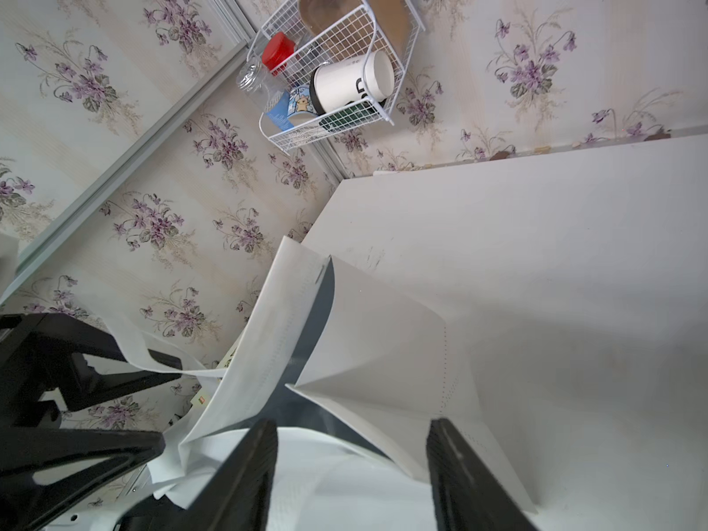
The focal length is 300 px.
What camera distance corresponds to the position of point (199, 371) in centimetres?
19.6

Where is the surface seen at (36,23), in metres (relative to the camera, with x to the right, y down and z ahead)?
(-0.521, -0.368, 0.469)

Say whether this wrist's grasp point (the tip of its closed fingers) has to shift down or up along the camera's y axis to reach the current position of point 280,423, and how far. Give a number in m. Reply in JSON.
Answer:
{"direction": "down", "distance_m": 0.039}

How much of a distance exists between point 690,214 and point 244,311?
0.811m

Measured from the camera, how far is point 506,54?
0.487 m

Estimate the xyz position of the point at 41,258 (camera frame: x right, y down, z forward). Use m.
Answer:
(-0.515, -0.011, 0.475)

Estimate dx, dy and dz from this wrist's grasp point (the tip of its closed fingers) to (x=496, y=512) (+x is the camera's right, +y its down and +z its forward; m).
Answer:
(0.031, -0.003, -0.034)

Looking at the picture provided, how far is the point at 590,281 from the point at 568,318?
0.180 feet

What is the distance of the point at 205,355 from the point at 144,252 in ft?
0.862

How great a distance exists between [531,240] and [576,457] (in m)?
0.262

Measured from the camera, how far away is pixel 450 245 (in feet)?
1.708

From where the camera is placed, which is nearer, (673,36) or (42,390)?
(42,390)

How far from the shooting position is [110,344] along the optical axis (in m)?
0.179

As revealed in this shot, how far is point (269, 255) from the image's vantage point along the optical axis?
0.804m

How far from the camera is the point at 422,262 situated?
20.98 inches

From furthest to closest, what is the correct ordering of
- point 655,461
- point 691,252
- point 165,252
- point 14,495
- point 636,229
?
point 165,252
point 636,229
point 691,252
point 655,461
point 14,495

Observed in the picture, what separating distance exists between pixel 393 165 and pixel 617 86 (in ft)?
1.453

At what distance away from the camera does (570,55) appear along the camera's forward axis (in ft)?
1.476

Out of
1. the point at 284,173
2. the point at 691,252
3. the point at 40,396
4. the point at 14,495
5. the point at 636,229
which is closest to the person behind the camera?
the point at 14,495

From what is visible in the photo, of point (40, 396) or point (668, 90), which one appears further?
point (668, 90)

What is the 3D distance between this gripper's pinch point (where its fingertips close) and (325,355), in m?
0.083

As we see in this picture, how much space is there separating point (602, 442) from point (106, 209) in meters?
0.799

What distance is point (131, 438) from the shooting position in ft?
0.484

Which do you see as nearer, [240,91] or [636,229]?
[636,229]

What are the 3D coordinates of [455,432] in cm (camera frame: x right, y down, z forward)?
(2.9, 4.5, 8.6)

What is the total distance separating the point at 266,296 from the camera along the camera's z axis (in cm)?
16.7

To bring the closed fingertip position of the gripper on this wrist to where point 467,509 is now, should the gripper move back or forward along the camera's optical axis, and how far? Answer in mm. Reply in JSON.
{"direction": "back", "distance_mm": 26}
